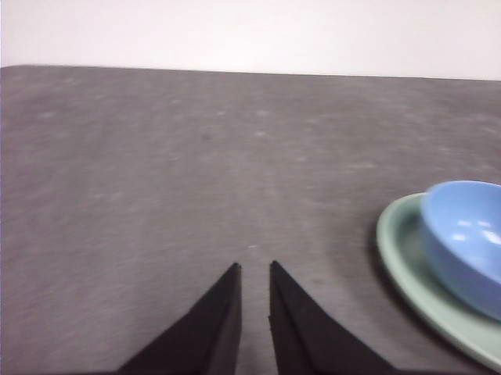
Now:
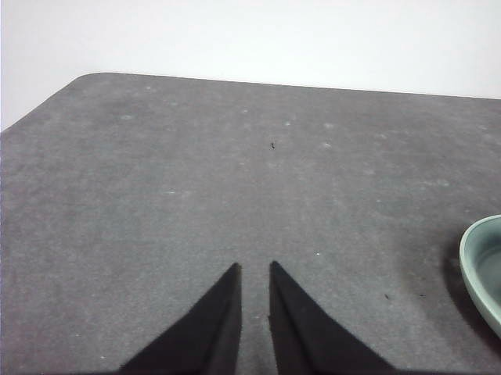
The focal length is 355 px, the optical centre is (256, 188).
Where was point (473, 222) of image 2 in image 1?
[393, 202]
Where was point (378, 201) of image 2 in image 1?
[309, 187]
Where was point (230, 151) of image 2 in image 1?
[162, 147]
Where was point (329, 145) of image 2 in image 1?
[262, 134]
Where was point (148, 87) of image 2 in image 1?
[68, 78]
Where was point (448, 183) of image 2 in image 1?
[372, 165]
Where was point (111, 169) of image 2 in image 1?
[30, 175]
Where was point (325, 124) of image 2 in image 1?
[257, 112]
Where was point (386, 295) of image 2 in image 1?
[316, 280]
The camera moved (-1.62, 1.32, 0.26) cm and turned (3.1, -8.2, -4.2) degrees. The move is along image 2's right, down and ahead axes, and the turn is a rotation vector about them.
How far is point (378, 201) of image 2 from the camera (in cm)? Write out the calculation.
In image 1: (309, 187)
Lens distortion: small
With the camera's turn undone = (309, 187) rotated by (-3.1, 8.2, 4.2) degrees = (362, 212)
Parallax in x = 362 - 378 = -16 px
Pixels from centre = 362 - 256 = 106 px
Depth = (focal length · move right - pixels from centre · move ahead) / parallax = (355 · (-1.62) - 106 · 0.26) / (-16) = (-575.1 - 27.56) / (-16) = -602.66 / (-16) = 37.7 cm
